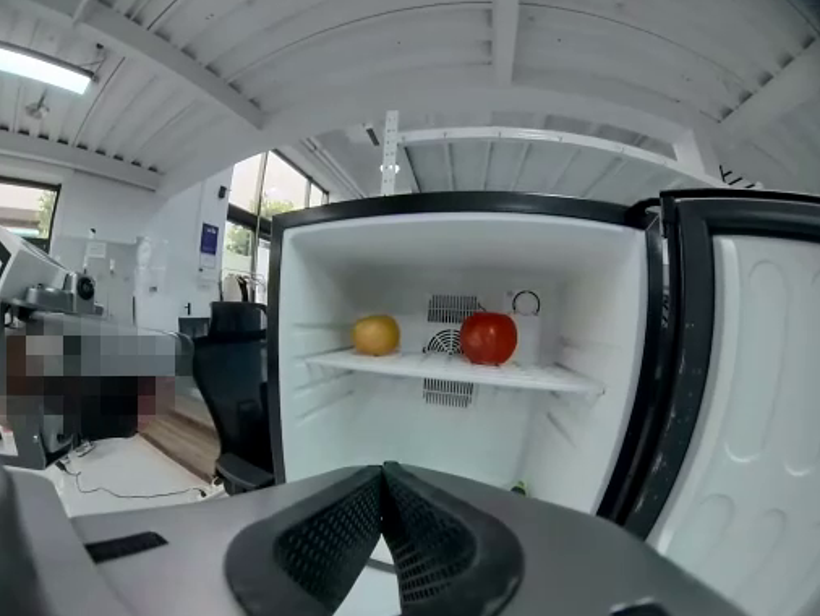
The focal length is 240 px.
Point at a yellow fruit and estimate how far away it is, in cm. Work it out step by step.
Pixel: (375, 334)
Opposite edges: (352, 335), (399, 335)
Apparent span = 399 - 352 = 47 px
Physical span ≈ 6.7 cm
Distance from the camera = focal length * physical span / apparent span = 240 * 6.7 / 47 = 34.2 cm
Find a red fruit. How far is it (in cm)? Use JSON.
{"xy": [490, 334], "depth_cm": 29.7}
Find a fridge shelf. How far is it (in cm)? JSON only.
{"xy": [448, 370], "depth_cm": 27.2}
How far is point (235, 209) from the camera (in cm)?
360.2
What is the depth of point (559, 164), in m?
0.787
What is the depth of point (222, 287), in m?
3.500
